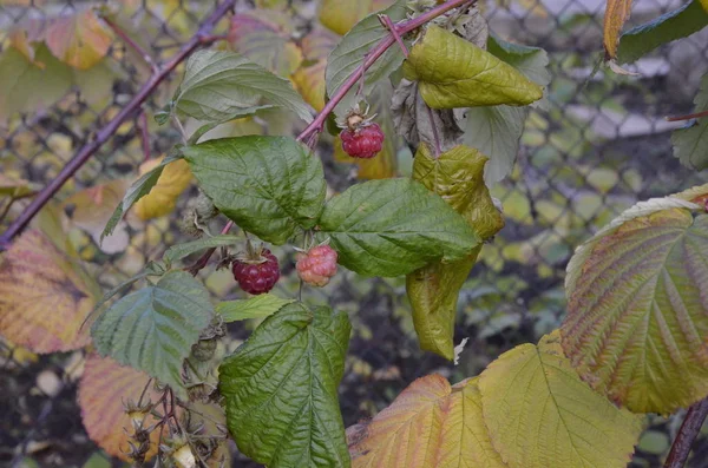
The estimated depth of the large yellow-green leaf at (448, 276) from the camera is 53.3 cm.
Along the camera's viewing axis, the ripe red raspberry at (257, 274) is 49.0 cm out.
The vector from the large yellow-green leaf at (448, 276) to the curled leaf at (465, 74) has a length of 8.9 cm.
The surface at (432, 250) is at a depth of 49.8 cm.
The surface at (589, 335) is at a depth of 48.7 cm.
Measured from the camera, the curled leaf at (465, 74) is 50.1 cm away.
